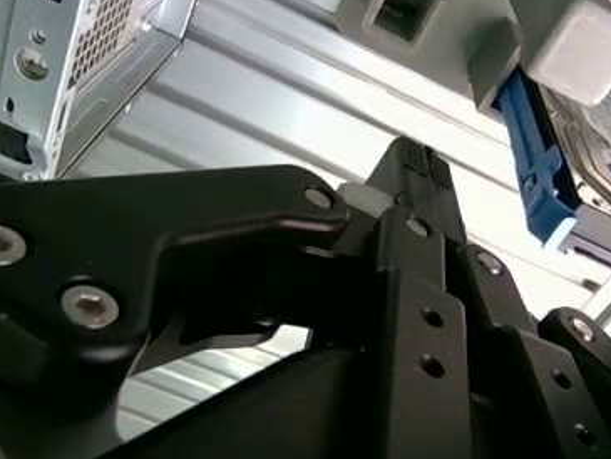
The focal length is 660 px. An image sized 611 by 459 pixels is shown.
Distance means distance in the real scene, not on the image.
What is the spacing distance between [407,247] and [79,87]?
0.657 feet

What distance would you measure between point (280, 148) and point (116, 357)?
33.0 cm

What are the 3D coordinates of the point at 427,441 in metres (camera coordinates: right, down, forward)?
(0.013, 0.023, 0.071)

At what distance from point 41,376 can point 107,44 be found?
238 millimetres

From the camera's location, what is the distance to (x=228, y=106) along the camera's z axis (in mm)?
386

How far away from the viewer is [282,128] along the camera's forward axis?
0.389 meters

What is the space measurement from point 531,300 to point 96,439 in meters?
0.401

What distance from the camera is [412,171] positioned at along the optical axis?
0.492ft

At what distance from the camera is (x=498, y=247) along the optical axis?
41.4 cm

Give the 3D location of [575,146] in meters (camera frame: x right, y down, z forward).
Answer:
(0.104, -0.032, 0.248)

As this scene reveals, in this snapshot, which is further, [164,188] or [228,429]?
[164,188]

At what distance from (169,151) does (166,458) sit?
0.355m

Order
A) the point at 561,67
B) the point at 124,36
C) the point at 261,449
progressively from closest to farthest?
the point at 261,449 < the point at 561,67 < the point at 124,36

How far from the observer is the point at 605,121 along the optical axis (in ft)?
0.946

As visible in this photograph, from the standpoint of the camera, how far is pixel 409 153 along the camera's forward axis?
15.7 cm

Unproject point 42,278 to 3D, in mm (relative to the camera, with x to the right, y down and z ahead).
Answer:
(-29, 5, 75)

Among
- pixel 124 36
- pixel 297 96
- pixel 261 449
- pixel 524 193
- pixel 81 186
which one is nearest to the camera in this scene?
pixel 261 449

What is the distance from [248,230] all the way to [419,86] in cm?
28.2

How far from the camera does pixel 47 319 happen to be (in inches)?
2.80

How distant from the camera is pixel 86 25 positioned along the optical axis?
19.5 centimetres

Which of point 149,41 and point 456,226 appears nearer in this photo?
point 456,226

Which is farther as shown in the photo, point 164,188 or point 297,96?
point 297,96

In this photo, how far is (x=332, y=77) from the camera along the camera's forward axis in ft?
1.205
